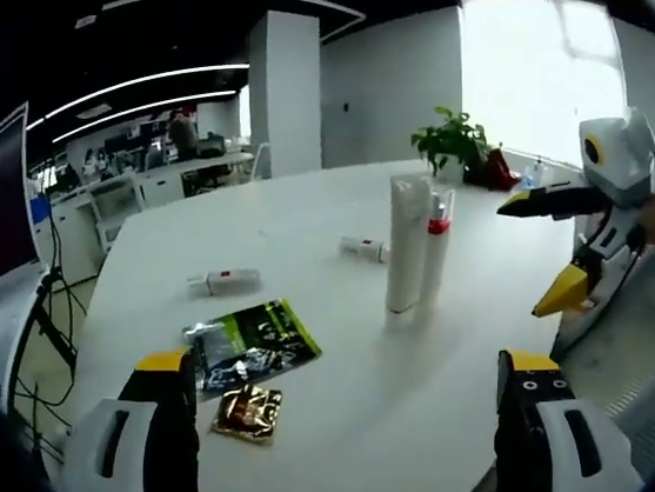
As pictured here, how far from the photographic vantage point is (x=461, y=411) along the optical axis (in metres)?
0.176

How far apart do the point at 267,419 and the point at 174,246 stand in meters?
0.496

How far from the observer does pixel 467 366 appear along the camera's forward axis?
0.223 meters

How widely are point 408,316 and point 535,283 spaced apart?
0.278 meters

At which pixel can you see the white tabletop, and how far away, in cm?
(353, 431), 17.8 cm

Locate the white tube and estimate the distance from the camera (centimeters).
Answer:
(406, 245), 23.7 centimeters

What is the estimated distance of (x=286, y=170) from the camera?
2.849 metres

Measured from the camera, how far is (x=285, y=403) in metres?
0.208

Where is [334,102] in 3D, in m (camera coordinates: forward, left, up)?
(3.254, -0.068, 2.101)

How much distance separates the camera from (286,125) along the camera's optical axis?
2638mm

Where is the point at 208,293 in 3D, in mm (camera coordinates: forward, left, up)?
(370, 195, -77)

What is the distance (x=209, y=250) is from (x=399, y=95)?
2848mm

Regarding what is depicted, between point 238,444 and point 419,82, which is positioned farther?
point 419,82

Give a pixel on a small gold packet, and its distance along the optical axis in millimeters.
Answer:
(248, 412), 194 millimeters

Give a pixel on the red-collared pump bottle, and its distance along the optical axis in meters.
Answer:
[435, 253], 0.268 meters

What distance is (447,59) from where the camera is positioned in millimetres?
1846

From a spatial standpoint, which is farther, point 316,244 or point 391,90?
point 391,90

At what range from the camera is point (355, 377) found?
0.768 feet

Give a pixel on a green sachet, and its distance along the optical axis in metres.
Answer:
[252, 343], 0.278 metres

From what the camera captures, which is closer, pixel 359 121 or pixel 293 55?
pixel 293 55

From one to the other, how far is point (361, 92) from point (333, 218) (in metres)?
2.970

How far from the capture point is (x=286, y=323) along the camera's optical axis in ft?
1.022
